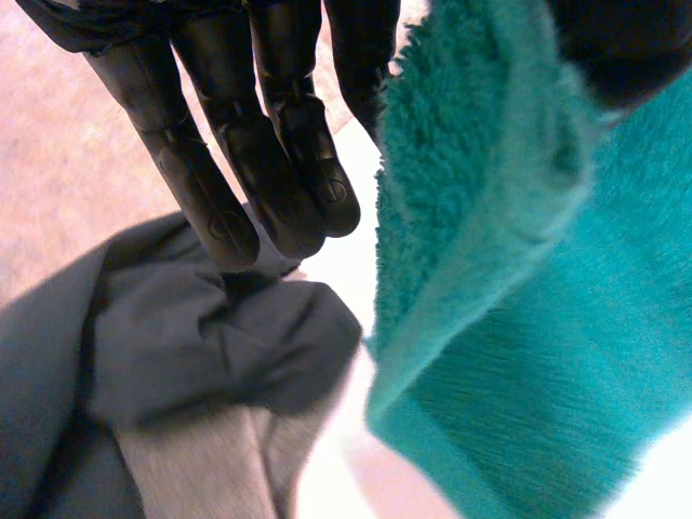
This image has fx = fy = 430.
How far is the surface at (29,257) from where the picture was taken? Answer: about 55 centimeters
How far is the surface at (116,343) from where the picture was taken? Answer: about 21 centimeters
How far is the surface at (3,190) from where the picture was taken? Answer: about 51 centimeters
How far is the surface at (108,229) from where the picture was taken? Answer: about 58 centimeters
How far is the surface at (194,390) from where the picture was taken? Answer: about 22 centimeters
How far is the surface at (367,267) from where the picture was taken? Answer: about 39 centimeters
